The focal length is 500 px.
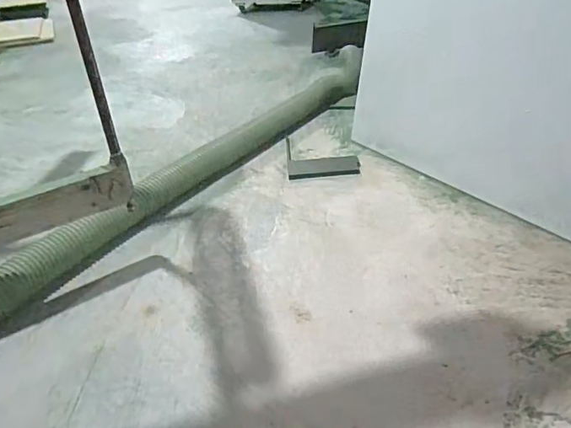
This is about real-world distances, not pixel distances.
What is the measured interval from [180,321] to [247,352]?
0.604ft

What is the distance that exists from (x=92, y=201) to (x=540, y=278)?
41.08 inches

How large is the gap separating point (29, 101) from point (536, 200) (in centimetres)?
191.2

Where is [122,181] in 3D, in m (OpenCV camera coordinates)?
(-0.377, -0.075, 1.189)

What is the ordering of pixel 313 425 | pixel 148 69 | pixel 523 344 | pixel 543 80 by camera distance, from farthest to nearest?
pixel 148 69 → pixel 543 80 → pixel 523 344 → pixel 313 425

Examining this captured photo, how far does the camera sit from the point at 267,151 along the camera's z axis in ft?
5.714

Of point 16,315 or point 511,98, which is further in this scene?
point 511,98

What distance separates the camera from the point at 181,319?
1127 mm

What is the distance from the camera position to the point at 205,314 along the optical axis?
1136 mm

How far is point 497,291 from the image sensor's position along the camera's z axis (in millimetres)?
1101

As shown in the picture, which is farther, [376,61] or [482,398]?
[376,61]

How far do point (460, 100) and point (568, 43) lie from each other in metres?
0.333

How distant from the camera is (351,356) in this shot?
3.239 feet

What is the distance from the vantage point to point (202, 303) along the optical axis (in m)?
1.164

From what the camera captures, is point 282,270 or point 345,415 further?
point 282,270

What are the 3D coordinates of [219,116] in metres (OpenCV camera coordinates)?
(-0.262, -0.390, 2.024)

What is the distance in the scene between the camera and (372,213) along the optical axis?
136.4 cm

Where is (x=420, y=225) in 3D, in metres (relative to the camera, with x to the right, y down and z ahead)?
(0.360, 0.030, 1.307)

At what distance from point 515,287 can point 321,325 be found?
456 mm

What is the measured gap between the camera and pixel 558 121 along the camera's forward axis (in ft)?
4.087

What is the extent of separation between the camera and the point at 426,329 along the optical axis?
1013mm

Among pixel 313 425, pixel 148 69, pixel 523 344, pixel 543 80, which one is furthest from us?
pixel 148 69

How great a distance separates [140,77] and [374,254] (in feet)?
5.453
